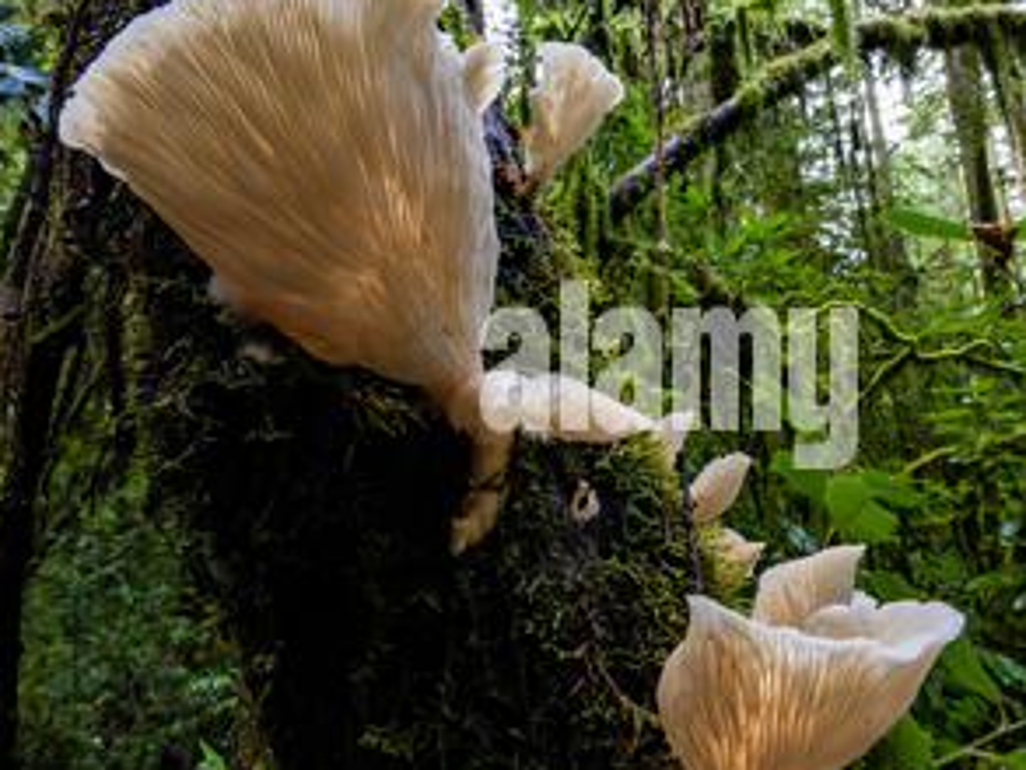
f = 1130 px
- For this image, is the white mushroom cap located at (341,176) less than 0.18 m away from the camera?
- nope
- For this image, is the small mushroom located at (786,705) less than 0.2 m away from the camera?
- nope
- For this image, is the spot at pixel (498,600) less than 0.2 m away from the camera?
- nope
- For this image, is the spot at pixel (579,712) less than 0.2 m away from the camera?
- nope
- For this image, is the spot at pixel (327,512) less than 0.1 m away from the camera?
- nope
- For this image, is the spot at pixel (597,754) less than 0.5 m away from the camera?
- yep
